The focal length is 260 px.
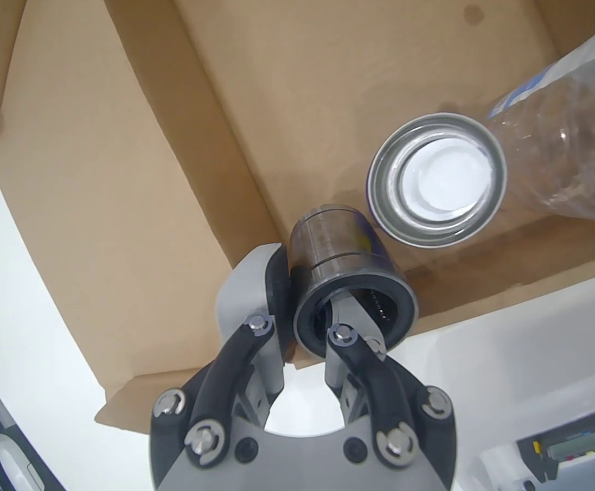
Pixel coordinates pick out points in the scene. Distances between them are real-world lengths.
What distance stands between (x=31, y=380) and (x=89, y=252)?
28.6 centimetres

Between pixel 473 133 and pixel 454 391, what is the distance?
0.629 ft

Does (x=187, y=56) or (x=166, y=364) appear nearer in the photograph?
(x=187, y=56)

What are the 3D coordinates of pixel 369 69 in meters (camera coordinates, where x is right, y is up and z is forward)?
(0.045, 0.111, 0.167)

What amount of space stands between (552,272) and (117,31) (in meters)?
0.242

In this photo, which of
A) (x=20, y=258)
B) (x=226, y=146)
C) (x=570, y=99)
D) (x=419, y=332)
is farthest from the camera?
(x=20, y=258)

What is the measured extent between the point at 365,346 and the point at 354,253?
44 millimetres

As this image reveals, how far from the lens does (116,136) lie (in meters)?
0.157

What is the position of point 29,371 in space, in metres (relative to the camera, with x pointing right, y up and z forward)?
(-0.371, -0.170, 0.323)

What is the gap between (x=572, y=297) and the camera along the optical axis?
0.509 ft

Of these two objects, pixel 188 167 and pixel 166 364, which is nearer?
pixel 188 167

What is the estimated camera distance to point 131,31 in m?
0.145

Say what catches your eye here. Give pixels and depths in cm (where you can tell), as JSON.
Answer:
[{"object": "steel bearing", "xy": [338, 251], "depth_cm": 11.9}, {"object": "tin can", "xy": [436, 180]}]

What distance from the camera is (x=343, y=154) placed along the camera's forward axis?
0.179 m

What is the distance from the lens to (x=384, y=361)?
8.3cm

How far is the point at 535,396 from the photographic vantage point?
169 millimetres

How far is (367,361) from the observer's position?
0.080 meters

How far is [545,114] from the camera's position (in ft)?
0.279
